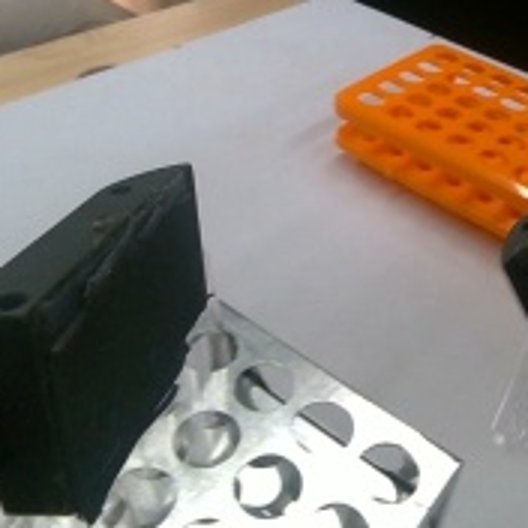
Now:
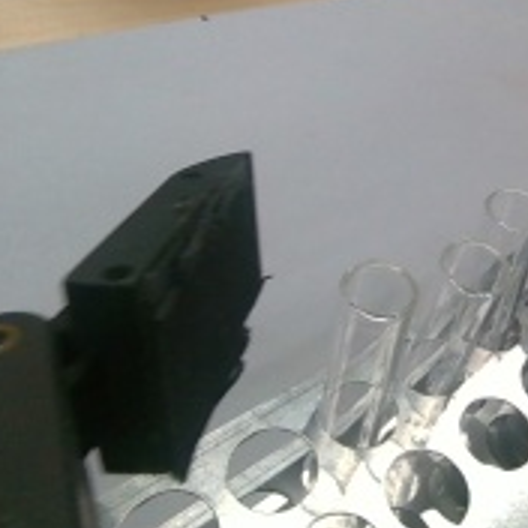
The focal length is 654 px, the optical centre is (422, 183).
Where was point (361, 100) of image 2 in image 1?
[82, 194]
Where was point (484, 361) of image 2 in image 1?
hidden
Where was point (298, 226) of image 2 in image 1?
out of view
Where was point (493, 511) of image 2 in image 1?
out of view
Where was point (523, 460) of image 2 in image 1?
out of view
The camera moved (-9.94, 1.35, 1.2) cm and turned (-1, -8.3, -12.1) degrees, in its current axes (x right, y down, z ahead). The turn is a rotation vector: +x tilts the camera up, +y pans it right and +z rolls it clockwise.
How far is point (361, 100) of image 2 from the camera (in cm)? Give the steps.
Match in image 1: (82, 194)
Lens distortion: small
Without the rotation = (82, 194) rotated by (1, 8.3, 12.1) degrees = (200, 125)
Parallax in x = 200 − 361 = -161 px
Pixels from centre = 200 − 422 = -222 px
Depth = (focal length × move right − pixels from centre × move ahead) ÷ parallax = (654 × (-9.94) − (-222) × 1.2) ÷ (-161) = (-6500.76 − (-266.4)) ÷ (-161) = -6234.36 ÷ (-161) = 38.7 cm
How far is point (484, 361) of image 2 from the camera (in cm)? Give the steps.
Match in image 1: hidden, so can't triangulate
Depth ≈ 16.9 cm
